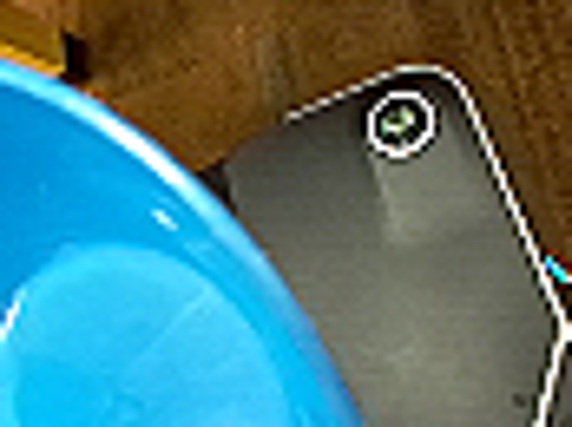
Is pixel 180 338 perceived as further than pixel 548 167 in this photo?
No

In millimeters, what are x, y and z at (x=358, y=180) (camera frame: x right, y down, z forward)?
(62, -28, 526)

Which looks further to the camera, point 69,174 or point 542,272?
point 542,272

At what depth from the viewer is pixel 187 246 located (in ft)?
0.53

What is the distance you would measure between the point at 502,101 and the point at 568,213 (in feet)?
0.48

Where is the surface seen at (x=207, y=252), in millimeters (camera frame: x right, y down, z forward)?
(-21, 10, 156)

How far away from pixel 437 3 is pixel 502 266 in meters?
0.42

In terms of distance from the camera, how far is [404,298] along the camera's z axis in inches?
19.60

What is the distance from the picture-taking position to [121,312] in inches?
6.95

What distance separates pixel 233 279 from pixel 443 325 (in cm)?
36.8

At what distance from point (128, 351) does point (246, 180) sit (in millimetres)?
397

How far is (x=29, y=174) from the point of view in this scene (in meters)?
0.15

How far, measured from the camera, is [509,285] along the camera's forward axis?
470 millimetres

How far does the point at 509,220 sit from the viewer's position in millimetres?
479

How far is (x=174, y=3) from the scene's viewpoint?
92.7 cm

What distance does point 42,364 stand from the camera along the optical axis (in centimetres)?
18.2

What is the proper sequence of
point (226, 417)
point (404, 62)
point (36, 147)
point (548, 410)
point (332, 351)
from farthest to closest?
point (404, 62)
point (332, 351)
point (548, 410)
point (226, 417)
point (36, 147)

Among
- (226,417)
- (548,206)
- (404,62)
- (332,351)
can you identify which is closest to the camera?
(226,417)

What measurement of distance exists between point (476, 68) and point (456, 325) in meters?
0.38

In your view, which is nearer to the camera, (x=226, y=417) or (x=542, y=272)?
(x=226, y=417)

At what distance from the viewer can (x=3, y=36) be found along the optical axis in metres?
0.82

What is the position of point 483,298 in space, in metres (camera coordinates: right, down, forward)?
(0.151, 0.067, 0.475)

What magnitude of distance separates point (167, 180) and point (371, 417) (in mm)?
431
